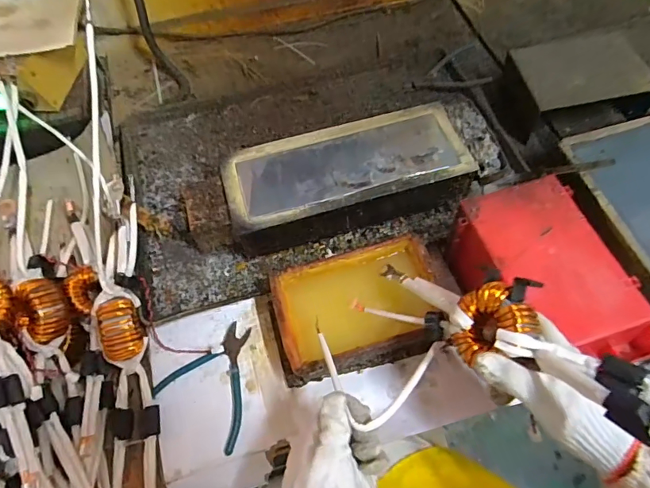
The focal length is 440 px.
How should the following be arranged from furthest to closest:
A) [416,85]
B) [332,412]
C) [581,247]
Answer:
[416,85]
[581,247]
[332,412]

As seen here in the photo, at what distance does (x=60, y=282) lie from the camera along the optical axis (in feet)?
1.960

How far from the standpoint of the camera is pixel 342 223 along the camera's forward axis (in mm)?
615

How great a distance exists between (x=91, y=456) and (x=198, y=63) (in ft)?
2.331

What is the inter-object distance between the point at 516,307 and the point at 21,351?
548mm

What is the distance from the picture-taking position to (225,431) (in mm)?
538

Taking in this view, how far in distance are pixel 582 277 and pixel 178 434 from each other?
50.1 centimetres

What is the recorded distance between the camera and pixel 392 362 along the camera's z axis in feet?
1.823

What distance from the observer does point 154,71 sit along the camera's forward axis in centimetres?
89.8

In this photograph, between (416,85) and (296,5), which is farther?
(296,5)

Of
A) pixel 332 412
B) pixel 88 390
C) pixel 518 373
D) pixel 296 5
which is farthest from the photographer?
pixel 296 5

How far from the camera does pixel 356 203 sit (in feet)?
1.918

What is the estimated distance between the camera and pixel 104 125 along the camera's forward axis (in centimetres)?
71.3

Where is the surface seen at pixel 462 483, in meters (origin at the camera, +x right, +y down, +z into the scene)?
(0.160, 0.277, 0.503)

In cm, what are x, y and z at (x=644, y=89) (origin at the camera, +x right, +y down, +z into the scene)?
(52.8, -25.5, 69.5)

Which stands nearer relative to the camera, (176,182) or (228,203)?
(228,203)

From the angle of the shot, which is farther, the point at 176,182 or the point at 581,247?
the point at 176,182

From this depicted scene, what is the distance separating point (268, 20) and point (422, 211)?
0.576 meters

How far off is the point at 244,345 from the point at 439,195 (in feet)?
1.142

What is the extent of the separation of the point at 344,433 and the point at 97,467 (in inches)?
12.87

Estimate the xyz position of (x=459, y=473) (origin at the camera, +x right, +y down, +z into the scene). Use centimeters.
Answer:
(16.1, 27.1, 51.5)

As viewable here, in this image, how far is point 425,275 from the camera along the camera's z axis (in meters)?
0.558

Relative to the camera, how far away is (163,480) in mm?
519
